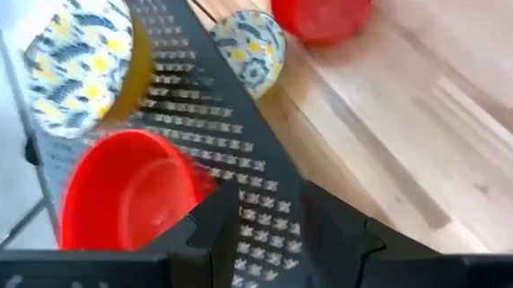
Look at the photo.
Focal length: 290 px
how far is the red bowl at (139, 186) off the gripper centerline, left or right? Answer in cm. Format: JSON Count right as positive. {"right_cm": -9.4}
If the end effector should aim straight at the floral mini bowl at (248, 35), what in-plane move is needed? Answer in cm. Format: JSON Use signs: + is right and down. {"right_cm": -1.0, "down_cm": -6.2}
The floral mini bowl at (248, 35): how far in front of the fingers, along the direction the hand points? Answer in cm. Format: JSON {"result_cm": 29.6}
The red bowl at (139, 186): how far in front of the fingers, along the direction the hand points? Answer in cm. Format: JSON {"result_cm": 10.1}
